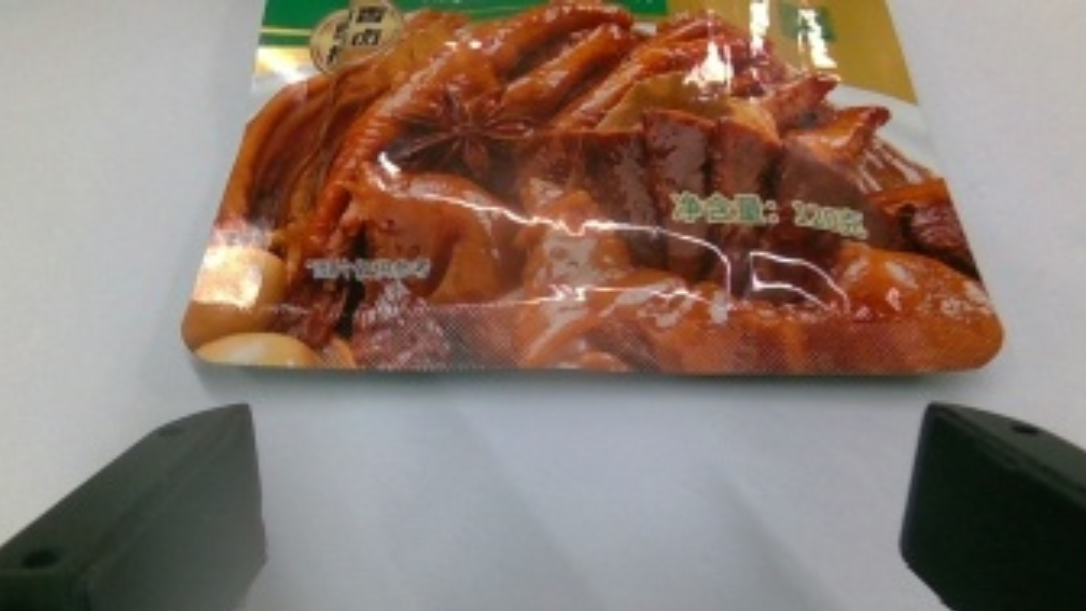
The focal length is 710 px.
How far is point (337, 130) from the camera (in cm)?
16.1
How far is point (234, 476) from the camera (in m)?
0.085
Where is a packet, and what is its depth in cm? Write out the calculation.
Pixel: (557, 185)
Edges: (227, 187), (945, 187)
Apparent size = 945 - 227 = 718 px
Actual size ≈ 16.1 cm
Depth = focal length * actual size / apparent size = 710 * 16.1 / 718 = 15.9 cm
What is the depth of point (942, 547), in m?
0.086
